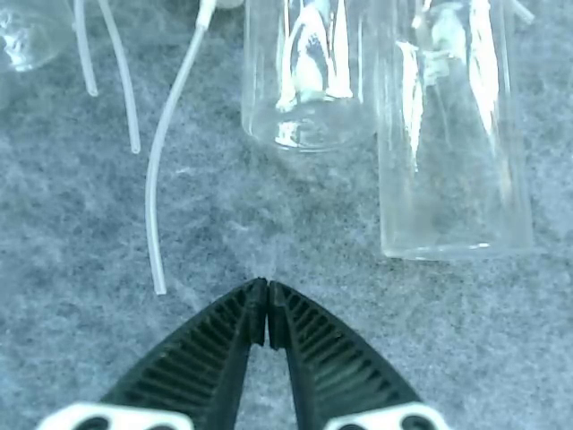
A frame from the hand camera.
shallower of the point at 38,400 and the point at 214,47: the point at 38,400
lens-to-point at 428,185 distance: 5.7 inches
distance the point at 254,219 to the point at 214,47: 2.6 inches
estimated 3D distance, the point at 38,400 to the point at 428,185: 5.8 inches
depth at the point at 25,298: 5.2 inches
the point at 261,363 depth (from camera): 5.3 inches
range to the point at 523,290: 5.5 inches
